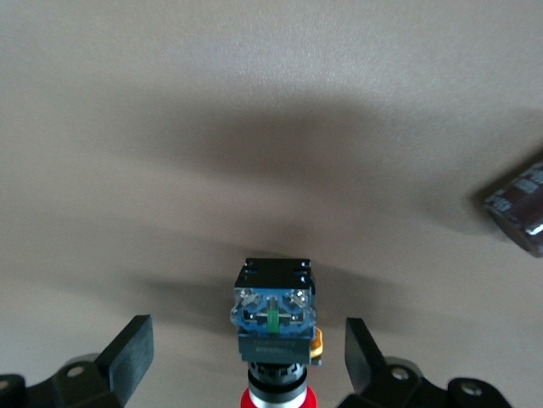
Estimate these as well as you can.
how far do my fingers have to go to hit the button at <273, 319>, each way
11 mm right, 15 mm up and 25 mm back
